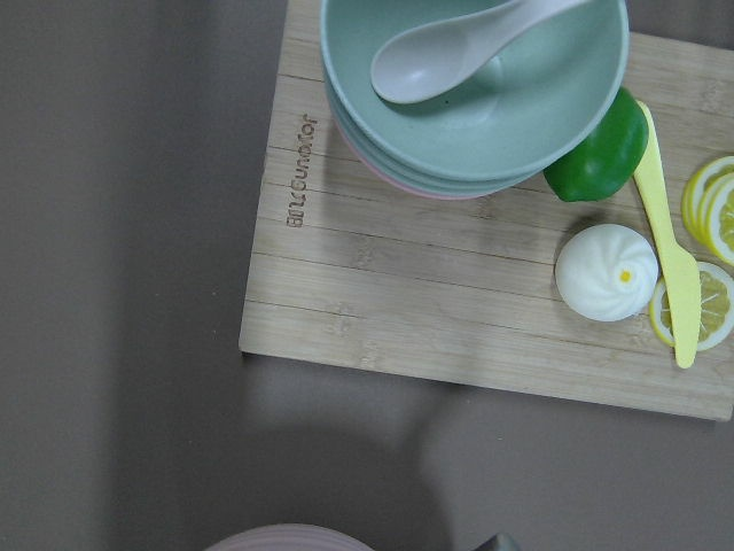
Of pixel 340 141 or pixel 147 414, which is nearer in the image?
pixel 340 141

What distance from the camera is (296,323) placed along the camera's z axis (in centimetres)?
33.8

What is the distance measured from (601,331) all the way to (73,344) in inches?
13.64

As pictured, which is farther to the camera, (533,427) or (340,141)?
(533,427)

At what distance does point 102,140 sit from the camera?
0.343 metres

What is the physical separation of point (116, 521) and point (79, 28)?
0.326 metres

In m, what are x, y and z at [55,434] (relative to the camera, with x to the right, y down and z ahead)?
(-0.208, 0.107, 0.352)

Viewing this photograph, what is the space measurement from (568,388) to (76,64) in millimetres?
382

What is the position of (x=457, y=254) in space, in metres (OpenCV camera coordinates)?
(0.057, -0.012, 0.339)

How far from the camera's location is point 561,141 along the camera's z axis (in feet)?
0.769

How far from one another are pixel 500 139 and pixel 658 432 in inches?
9.59

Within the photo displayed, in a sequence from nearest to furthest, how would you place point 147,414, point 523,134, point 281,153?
1. point 523,134
2. point 281,153
3. point 147,414

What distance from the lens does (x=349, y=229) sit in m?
0.336

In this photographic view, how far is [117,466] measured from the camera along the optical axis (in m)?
0.355

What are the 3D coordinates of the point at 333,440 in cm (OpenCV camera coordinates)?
(-2.4, 11.3, 35.9)

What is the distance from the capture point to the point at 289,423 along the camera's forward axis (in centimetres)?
35.7

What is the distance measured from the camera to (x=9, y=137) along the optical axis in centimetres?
34.1

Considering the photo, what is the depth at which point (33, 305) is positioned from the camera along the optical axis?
34.7 centimetres

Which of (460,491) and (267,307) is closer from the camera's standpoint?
(267,307)

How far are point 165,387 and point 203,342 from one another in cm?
3.9

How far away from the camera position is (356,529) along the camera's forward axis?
0.363 metres

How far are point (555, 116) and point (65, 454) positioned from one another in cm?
36.5

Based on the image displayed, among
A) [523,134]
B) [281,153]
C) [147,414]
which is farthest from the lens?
[147,414]
